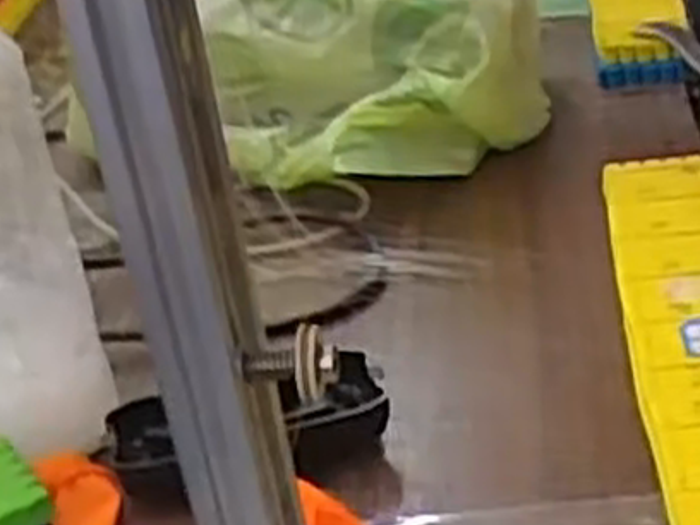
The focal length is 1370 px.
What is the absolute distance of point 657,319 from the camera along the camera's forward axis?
593mm

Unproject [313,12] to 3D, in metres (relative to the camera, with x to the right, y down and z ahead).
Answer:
(-0.019, -0.136, 0.766)

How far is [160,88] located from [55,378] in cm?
28.5

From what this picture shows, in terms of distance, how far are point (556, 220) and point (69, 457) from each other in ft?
1.004

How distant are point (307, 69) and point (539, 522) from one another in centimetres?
34.6

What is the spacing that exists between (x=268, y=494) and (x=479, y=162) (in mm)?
429

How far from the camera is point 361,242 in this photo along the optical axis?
710 mm

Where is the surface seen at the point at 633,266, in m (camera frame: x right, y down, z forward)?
(0.134, 0.002, 0.641)

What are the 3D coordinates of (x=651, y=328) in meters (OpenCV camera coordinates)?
(0.131, 0.029, 0.588)

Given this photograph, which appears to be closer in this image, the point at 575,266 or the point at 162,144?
the point at 162,144

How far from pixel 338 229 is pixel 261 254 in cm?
4.3

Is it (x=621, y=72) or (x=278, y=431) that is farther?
(x=621, y=72)

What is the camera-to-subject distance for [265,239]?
732 mm

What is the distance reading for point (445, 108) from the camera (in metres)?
0.740

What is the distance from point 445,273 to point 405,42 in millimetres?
143

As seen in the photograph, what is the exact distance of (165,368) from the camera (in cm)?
34.6

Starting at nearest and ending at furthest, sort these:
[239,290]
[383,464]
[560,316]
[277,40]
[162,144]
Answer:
[162,144]
[239,290]
[383,464]
[560,316]
[277,40]

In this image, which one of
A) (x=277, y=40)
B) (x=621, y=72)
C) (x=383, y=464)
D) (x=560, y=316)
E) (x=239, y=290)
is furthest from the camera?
(x=621, y=72)

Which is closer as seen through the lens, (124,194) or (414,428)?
(124,194)

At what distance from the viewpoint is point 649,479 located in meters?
0.523

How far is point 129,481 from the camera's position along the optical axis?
53.7 cm

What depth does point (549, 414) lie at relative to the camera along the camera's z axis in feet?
1.878

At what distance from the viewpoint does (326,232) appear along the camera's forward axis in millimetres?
727
